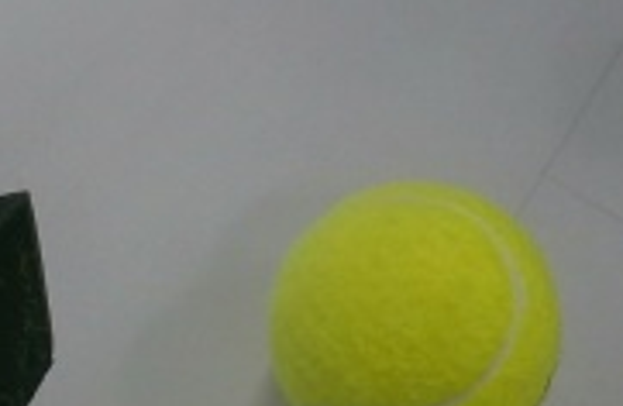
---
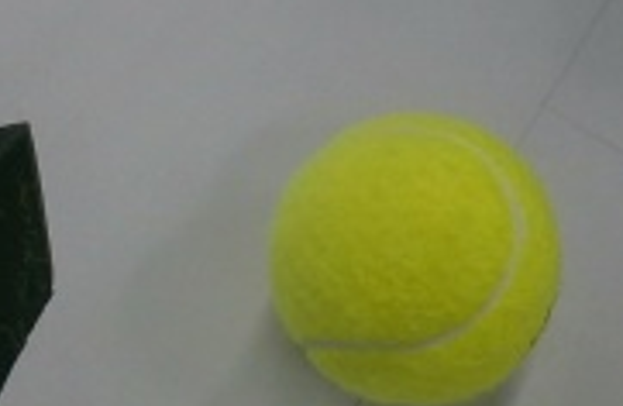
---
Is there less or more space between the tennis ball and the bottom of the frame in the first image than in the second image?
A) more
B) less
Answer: B)
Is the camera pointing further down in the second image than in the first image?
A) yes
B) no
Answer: A)
